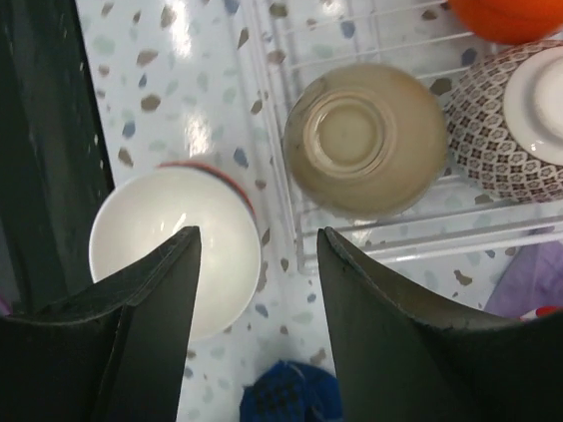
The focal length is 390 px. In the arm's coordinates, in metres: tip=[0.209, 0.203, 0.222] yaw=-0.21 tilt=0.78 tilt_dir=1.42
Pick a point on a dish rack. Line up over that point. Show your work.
Dish rack: pixel (326, 5)
Where the gripper would land: (273, 184)
Gap right in the picture ≈ 0.045 m
Gap up in the picture ≈ 0.156 m
Picture right, in the arm's axes = (cos(yaw), sin(yaw)) = (cos(-0.21), sin(-0.21)) = (0.978, -0.208)
Picture up, in the arm's axes = (-sin(yaw), cos(yaw)) = (0.208, 0.978)
Move = gap right * picture right + gap up * picture up = 0.045 * (0.978, -0.208) + 0.156 * (0.208, 0.978) = (0.076, 0.143) m
New position = tip + move = (0.209, 0.203) + (0.076, 0.143) = (0.285, 0.346) m
Length of the move = sqrt(0.076^2 + 0.143^2) = 0.162 m
Lined up already (within 0.02 m)? 0.162 >= 0.02, so no
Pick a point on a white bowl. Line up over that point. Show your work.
White bowl: pixel (147, 210)
Where the gripper would land: (273, 184)
Gap right in the picture ≈ -0.089 m
Gap up in the picture ≈ -0.011 m
Picture right, in the arm's axes = (cos(yaw), sin(yaw)) = (cos(-0.21), sin(-0.21)) = (0.978, -0.208)
Picture up, in the arm's axes = (-sin(yaw), cos(yaw)) = (0.208, 0.978)
Move = gap right * picture right + gap up * picture up = -0.089 * (0.978, -0.208) + (-0.011) * (0.208, 0.978) = (-0.089, 0.008) m
New position = tip + move = (0.209, 0.203) + (-0.089, 0.008) = (0.120, 0.211) m
Length of the move = sqrt((-0.089)^2 + 0.008^2) = 0.089 m
Lined up already (within 0.02 m)? 0.089 >= 0.02, so no
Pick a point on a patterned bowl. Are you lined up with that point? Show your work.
Patterned bowl: pixel (508, 115)
Where the gripper would land: (273, 184)
Gap right in the picture ≈ 0.148 m
Gap up in the picture ≈ 0.054 m
Picture right, in the arm's axes = (cos(yaw), sin(yaw)) = (cos(-0.21), sin(-0.21)) = (0.978, -0.208)
Picture up, in the arm's axes = (-sin(yaw), cos(yaw)) = (0.208, 0.978)
Move = gap right * picture right + gap up * picture up = 0.148 * (0.978, -0.208) + 0.054 * (0.208, 0.978) = (0.156, 0.022) m
New position = tip + move = (0.209, 0.203) + (0.156, 0.022) = (0.365, 0.225) m
Length of the move = sqrt(0.156^2 + 0.022^2) = 0.158 m
Lined up (within 0.02 m)? 0.158 >= 0.02, so no
